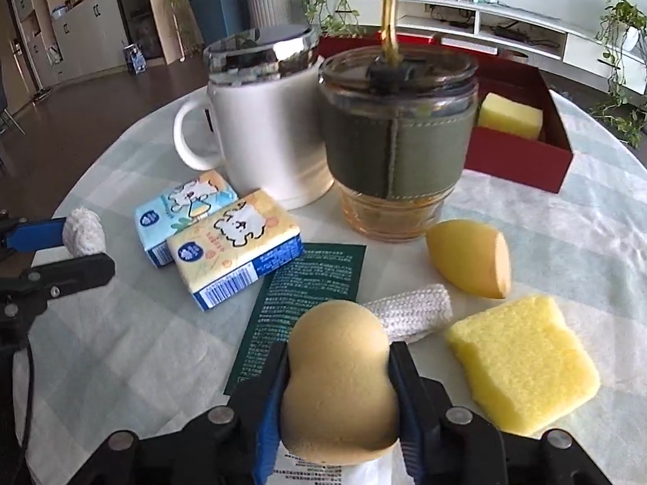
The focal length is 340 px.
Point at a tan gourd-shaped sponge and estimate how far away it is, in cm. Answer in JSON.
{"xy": [336, 379], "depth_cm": 9.4}
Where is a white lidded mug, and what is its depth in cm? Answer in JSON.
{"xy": [268, 138], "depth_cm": 19.7}
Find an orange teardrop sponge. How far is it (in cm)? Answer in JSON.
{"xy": [471, 256], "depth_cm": 16.9}
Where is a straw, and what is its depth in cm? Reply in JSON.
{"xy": [389, 15], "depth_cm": 13.8}
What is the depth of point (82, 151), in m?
1.53
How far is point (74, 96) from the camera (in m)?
2.46
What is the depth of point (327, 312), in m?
0.11
